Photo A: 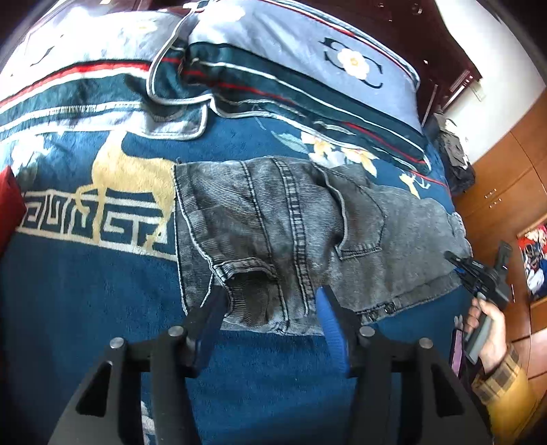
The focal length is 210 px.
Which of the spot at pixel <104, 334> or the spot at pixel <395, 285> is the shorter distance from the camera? the spot at pixel <104, 334>
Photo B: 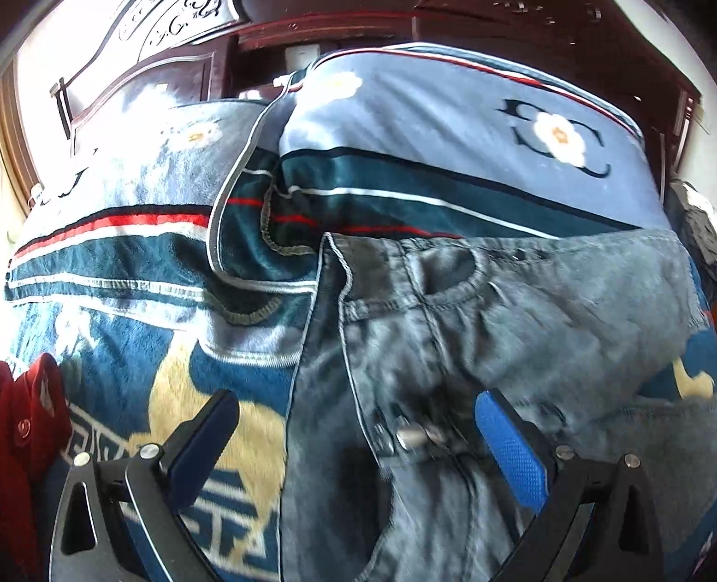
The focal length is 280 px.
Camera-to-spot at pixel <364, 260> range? 23.5cm
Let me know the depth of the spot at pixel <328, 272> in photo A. 18.7cm
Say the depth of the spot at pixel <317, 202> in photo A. 19.1cm
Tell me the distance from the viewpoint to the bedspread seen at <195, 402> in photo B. 18.0cm
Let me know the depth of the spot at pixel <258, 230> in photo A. 17.5cm
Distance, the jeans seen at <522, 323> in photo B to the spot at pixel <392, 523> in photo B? 16.6cm
